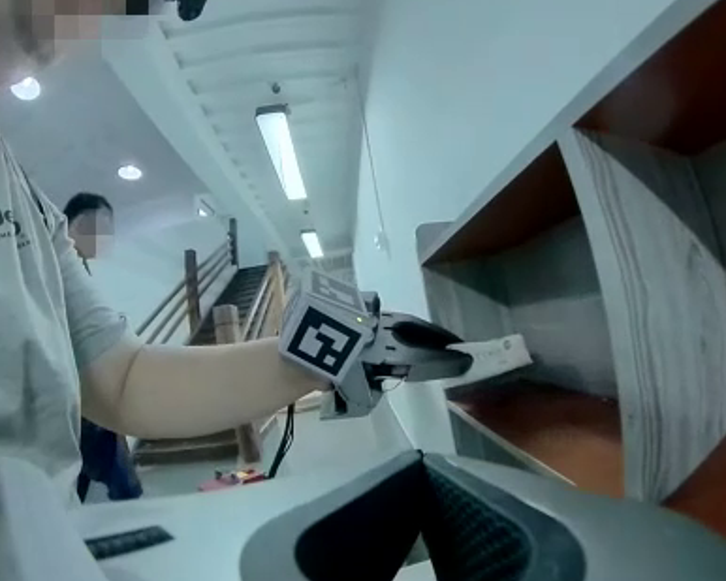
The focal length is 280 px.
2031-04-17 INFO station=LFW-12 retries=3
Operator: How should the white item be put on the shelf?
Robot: Keep a gentle grip and let go only once it's resting on the shelf.
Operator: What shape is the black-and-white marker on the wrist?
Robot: Square
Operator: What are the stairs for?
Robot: Walking between floors
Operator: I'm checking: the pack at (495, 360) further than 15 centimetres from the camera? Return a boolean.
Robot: True
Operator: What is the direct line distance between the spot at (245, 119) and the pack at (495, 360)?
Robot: 244.6 centimetres.
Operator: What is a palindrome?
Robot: It's a word or phrase that reads the same forwards and backwards.
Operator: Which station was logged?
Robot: LFW-12
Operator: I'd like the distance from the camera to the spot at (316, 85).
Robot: 179.4 centimetres.
